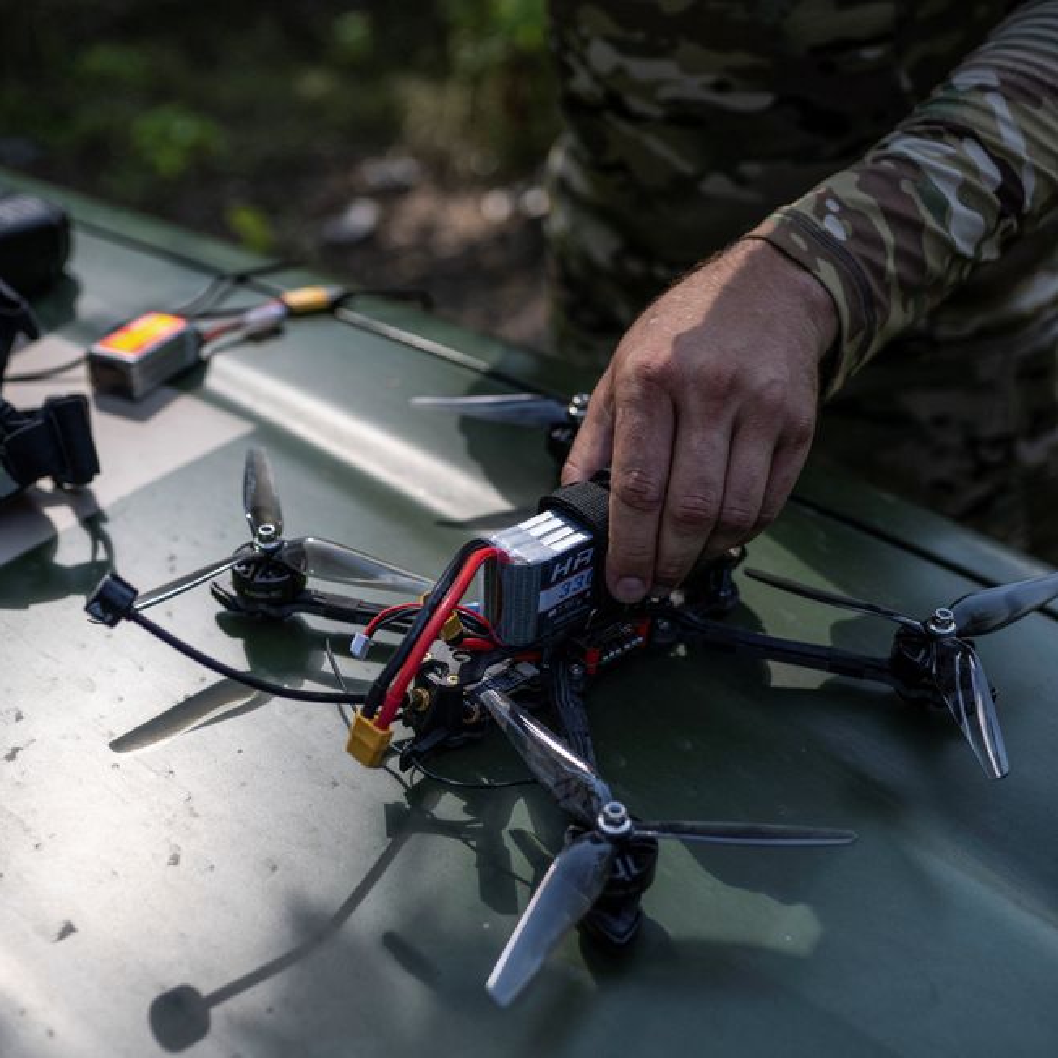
The depth at the red power wire seen at (x=430, y=635) is 57.7 centimetres.
Of the drone propeller seen at (x=593, y=843) and pixel (x=17, y=684), the one in front from the camera's view is the drone propeller seen at (x=593, y=843).
The fpv racing drone sits 62.9 centimetres from the camera.
Measured from the camera, the closer of pixel (x=964, y=569) and pixel (x=640, y=490) is pixel (x=640, y=490).
The distance between the lens and pixel (x=780, y=689) is 64.9 centimetres.
